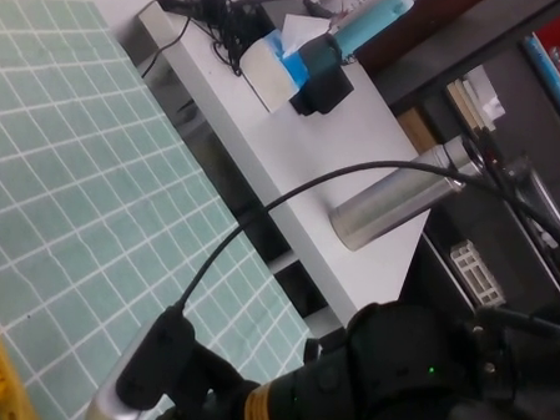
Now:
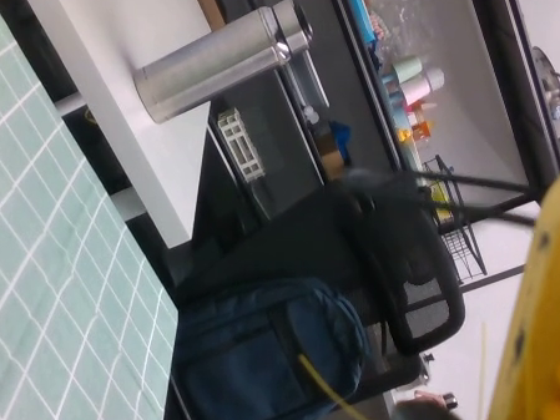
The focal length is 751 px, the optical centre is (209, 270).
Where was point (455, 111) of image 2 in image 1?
out of view
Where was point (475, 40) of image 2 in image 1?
out of view
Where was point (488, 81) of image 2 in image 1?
out of view
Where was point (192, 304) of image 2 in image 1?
hidden
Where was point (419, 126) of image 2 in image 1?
out of view
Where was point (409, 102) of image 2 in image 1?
out of view
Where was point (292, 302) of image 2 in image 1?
hidden
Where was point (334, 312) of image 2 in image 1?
out of view
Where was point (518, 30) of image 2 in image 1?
out of view
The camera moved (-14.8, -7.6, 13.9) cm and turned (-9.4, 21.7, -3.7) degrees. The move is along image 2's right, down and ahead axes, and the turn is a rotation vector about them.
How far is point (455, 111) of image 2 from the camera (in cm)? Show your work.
In image 1: out of view, so can't triangulate
Depth ≈ 159.3 cm
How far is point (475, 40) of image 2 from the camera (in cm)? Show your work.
In image 1: out of view, so can't triangulate
Depth ≈ 156.5 cm
